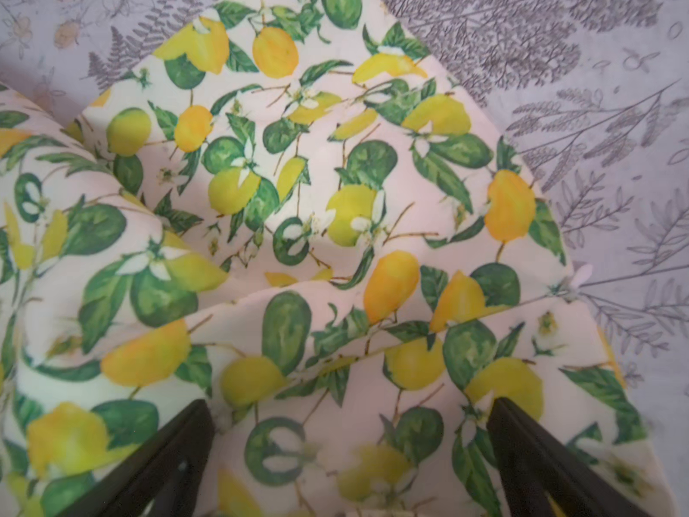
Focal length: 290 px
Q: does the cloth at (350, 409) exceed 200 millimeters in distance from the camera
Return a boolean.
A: False
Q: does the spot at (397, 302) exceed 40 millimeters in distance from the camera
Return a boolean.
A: True
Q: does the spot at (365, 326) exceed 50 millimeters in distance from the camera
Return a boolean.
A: True
